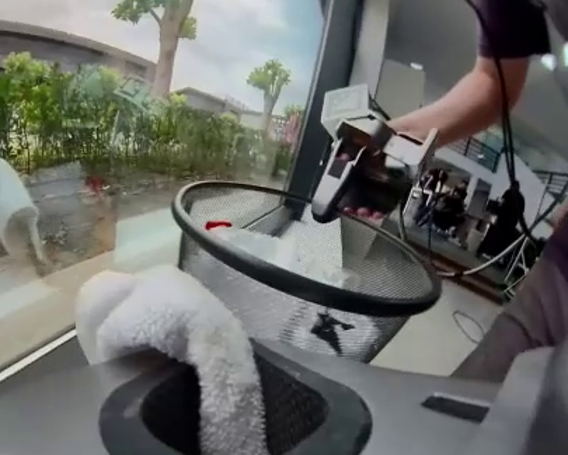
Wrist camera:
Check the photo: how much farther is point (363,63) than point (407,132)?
roughly 127.5 centimeters
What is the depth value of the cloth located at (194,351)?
roughly 7.1 centimeters
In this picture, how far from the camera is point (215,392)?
roughly 6.7 centimeters
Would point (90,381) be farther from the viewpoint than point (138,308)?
no
